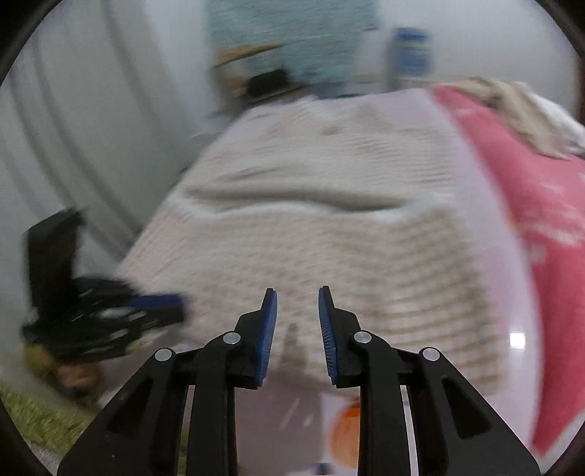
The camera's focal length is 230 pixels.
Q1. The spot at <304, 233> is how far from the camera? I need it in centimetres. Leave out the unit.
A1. 20.4

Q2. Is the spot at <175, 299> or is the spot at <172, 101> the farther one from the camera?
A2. spot at <172, 101>

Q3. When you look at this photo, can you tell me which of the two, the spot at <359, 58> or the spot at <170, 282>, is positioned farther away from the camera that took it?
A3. spot at <359, 58>

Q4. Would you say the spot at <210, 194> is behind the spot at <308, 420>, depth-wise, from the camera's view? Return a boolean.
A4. true

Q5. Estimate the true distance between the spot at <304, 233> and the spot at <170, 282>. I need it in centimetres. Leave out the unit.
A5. 14.7

